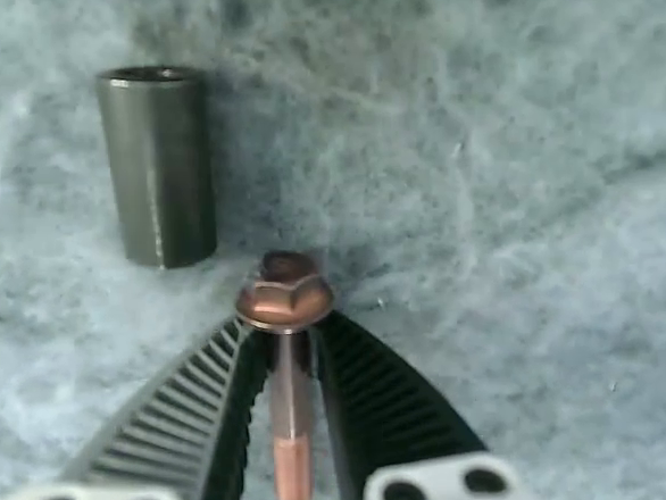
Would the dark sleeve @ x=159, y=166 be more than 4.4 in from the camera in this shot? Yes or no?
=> no
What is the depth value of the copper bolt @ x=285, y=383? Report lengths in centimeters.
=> about 11.5 cm
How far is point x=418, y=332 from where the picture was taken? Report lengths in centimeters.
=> about 11.6 cm
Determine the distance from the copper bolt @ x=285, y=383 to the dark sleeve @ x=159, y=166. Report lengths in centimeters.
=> about 5.6 cm
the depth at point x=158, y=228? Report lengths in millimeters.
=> about 89 mm
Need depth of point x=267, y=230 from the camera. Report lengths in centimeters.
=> about 10.5 cm
